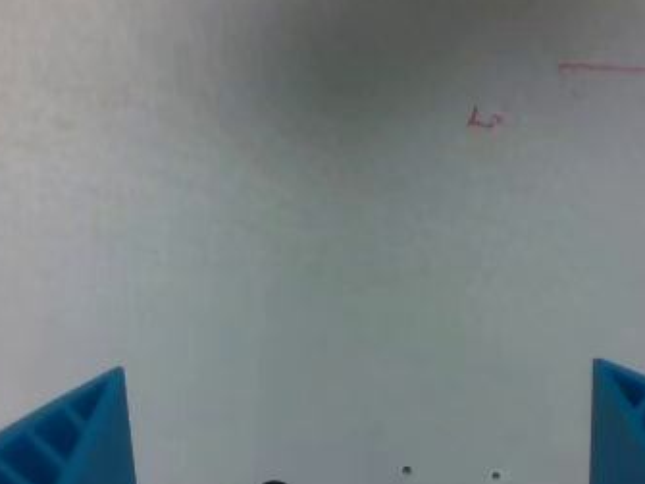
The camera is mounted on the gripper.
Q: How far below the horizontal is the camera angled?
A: 70°
